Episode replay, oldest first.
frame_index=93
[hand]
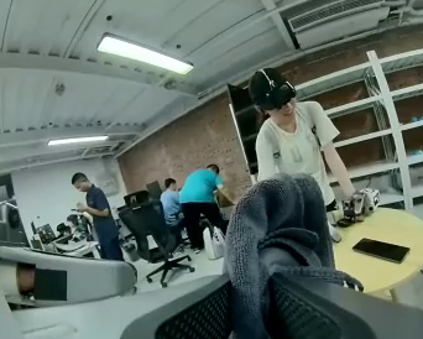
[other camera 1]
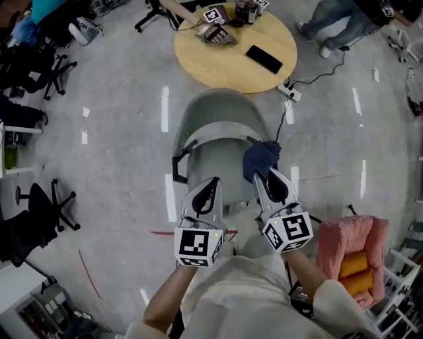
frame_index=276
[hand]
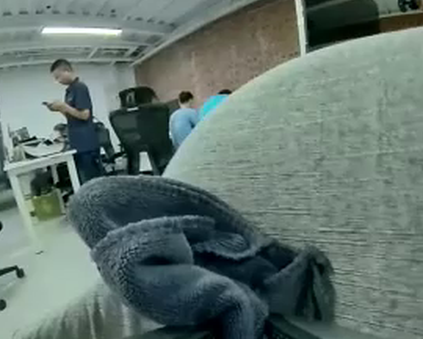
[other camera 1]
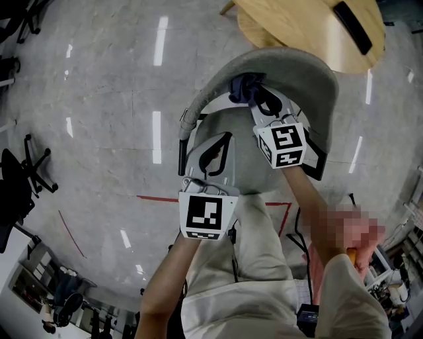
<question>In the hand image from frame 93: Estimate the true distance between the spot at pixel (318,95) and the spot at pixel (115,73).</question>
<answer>Going straight from the spot at pixel (318,95) to the spot at pixel (115,73) covers 274 cm.</answer>
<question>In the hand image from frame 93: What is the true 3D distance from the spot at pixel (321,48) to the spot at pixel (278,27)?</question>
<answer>The distance separating the spot at pixel (321,48) and the spot at pixel (278,27) is roughly 73 cm.</answer>
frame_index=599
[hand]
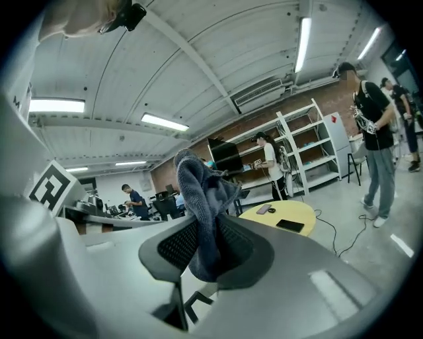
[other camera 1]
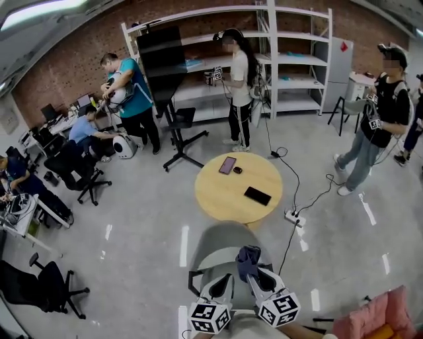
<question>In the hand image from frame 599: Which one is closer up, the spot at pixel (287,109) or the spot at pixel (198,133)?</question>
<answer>Of the spot at pixel (198,133) and the spot at pixel (287,109), the one nearer the lens is the spot at pixel (287,109).</answer>
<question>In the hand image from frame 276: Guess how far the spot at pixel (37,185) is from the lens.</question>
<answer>The spot at pixel (37,185) is at a depth of 297 cm.</answer>
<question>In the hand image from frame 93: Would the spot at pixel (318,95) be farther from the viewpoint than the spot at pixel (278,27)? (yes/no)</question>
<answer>Yes.</answer>
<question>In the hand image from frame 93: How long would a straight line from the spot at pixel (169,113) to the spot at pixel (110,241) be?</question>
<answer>The real-world distance between the spot at pixel (169,113) and the spot at pixel (110,241) is approximately 282 cm.</answer>
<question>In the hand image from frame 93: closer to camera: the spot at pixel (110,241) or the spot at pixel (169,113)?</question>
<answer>The spot at pixel (110,241) and the spot at pixel (169,113) differ in depth, and the closer of them is the spot at pixel (110,241).</answer>
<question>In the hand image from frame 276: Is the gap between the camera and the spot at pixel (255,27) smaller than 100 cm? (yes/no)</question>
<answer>No.</answer>
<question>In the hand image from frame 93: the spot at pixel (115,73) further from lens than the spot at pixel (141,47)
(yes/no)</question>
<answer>Yes.</answer>
